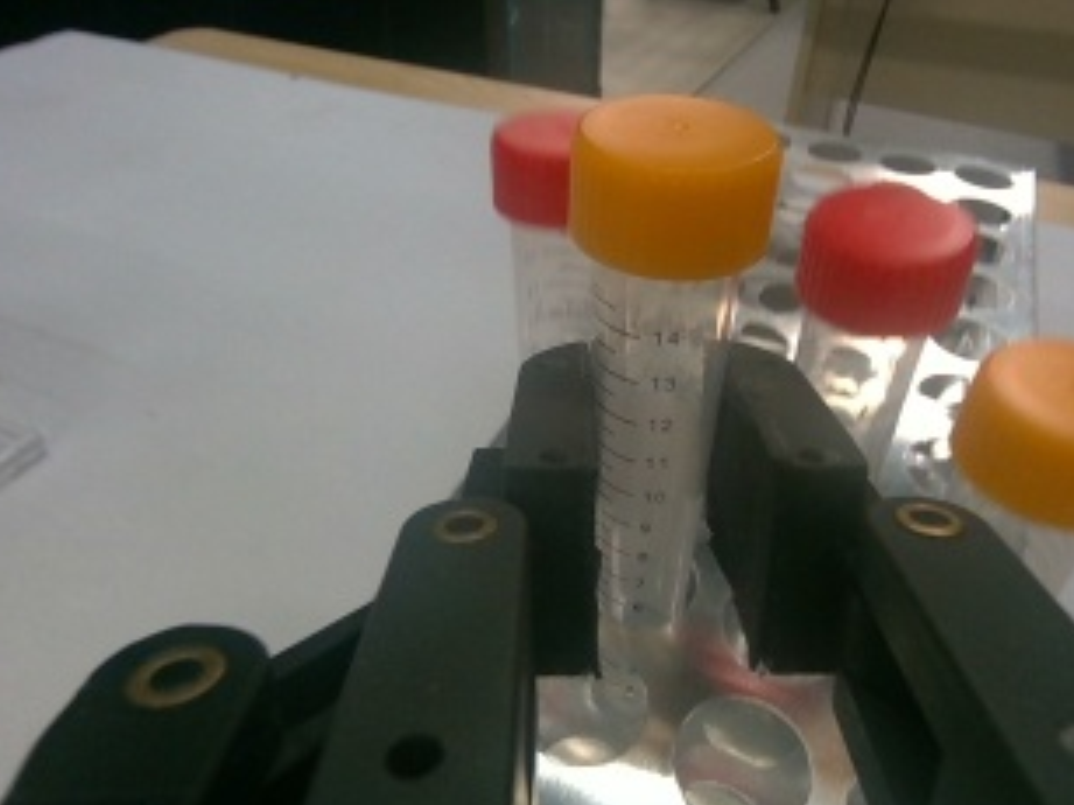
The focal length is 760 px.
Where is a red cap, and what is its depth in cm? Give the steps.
Location: (890, 239)
Endpoints: (802, 259), (974, 259)
Span in pixels = 974 − 802 = 172 px
Actual span ≈ 2.0 cm
Depth = focal length × actual span / span in pixels = 760 × 2.0 / 172 = 8.8 cm
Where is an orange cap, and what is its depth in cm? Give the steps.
Location: (676, 159)
Endpoints: (571, 187), (774, 187)
Span in pixels = 774 − 571 = 203 px
Actual span ≈ 1.7 cm
Depth = focal length × actual span / span in pixels = 760 × 1.7 / 203 = 6.4 cm
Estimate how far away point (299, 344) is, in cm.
28.8
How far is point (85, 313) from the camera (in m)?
0.30
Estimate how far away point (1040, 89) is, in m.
1.33
